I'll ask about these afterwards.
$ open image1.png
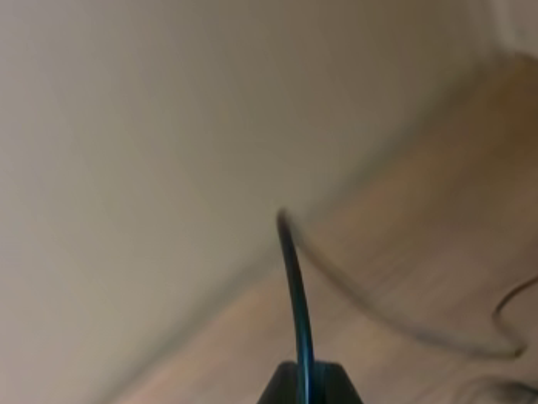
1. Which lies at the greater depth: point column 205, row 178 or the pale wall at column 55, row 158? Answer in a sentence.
Given point column 205, row 178 and the pale wall at column 55, row 158, the farther one from the lens is point column 205, row 178.
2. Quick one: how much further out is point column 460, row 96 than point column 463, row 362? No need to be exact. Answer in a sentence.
Point column 460, row 96 is more remote from the camera than point column 463, row 362 by 147 mm.
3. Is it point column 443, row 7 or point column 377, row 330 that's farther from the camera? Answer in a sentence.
When point column 443, row 7 and point column 377, row 330 are compared by camera distance, the farther is point column 443, row 7.
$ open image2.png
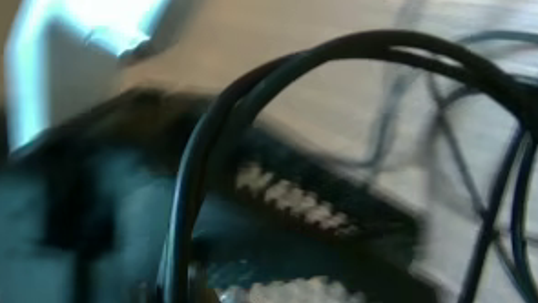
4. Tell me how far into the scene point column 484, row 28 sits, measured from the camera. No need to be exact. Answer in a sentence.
The z-distance from the camera to point column 484, row 28 is 311 mm.
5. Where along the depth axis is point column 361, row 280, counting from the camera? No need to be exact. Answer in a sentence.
Along the camera's viewing axis, point column 361, row 280 is 143 mm out.
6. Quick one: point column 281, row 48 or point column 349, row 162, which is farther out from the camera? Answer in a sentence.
Of point column 349, row 162 and point column 281, row 48, the more remote from the camera is point column 281, row 48.
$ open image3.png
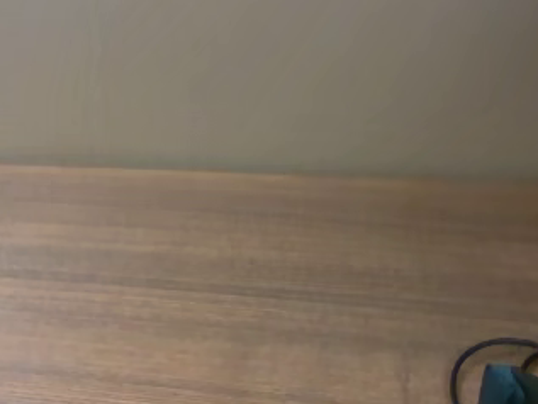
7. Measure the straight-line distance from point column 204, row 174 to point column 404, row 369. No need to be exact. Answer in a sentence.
The vector from point column 204, row 174 to point column 404, row 369 has a length of 344 mm.
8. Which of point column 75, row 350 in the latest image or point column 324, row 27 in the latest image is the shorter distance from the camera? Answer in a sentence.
Comparing how far point column 75, row 350 in the latest image and point column 324, row 27 in the latest image are from the camera, the nearer is point column 75, row 350 in the latest image.
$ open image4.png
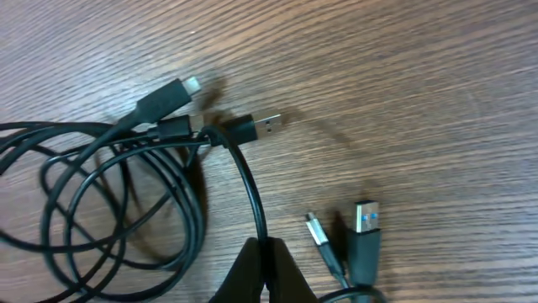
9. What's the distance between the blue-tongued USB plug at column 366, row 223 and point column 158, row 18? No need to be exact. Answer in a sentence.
Between the blue-tongued USB plug at column 366, row 223 and point column 158, row 18, the distance is 147 mm.
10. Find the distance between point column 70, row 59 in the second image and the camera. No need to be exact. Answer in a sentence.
Looking through the camera, point column 70, row 59 in the second image is about 148 mm away.
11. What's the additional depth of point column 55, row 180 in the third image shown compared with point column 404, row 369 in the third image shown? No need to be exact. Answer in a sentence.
Depth-wise, point column 55, row 180 in the third image shown exceeds point column 404, row 369 in the third image shown by 242 mm.
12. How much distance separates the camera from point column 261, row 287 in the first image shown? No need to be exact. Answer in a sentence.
In camera coordinates, point column 261, row 287 in the first image shown has a depth of 573 mm.
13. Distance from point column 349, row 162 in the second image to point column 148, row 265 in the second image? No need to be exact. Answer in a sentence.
As the crow flies, point column 148, row 265 in the second image to point column 349, row 162 in the second image is 253 mm.
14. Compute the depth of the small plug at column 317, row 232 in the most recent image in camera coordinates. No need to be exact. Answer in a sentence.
Measured from the camera, the small plug at column 317, row 232 in the most recent image is 129 mm away.
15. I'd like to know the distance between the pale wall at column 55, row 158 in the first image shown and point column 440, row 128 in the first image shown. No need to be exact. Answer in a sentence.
Taking depth into account, the pale wall at column 55, row 158 in the first image shown and point column 440, row 128 in the first image shown are 392 mm apart.
